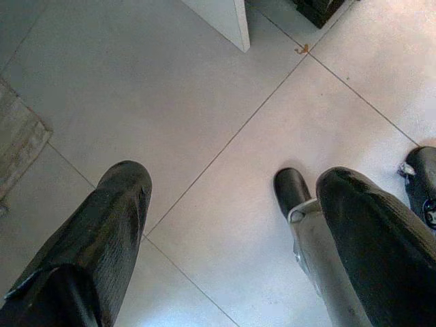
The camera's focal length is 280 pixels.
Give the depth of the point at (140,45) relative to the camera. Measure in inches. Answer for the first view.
The point at (140,45) sits about 24.3 inches away.
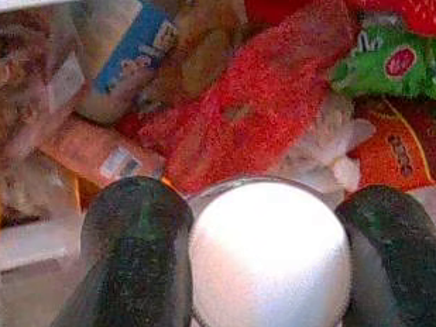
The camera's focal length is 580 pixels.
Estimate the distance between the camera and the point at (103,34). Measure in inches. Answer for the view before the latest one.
24.9 inches from the camera.
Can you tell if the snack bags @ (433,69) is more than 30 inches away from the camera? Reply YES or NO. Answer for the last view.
NO
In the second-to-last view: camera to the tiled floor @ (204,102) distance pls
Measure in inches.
Looks like 23.8 inches.
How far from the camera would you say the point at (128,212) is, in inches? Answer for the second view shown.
About 3.4 inches from the camera.
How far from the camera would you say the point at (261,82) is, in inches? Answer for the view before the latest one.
Its depth is about 23.0 inches.
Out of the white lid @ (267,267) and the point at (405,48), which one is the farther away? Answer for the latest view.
Probably the point at (405,48).
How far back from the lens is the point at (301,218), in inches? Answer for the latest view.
Looks like 3.6 inches.
